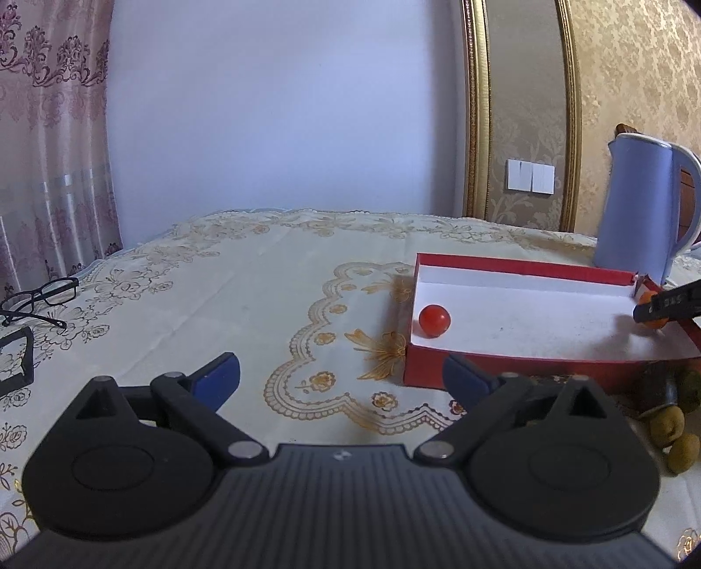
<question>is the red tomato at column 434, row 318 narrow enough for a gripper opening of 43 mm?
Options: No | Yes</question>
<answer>Yes</answer>
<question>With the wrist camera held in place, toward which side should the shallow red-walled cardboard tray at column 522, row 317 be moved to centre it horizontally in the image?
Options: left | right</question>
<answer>left</answer>
